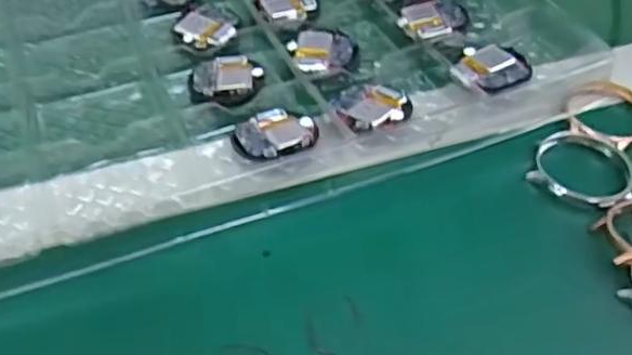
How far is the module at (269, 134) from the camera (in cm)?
32.4
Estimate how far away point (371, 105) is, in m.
0.332
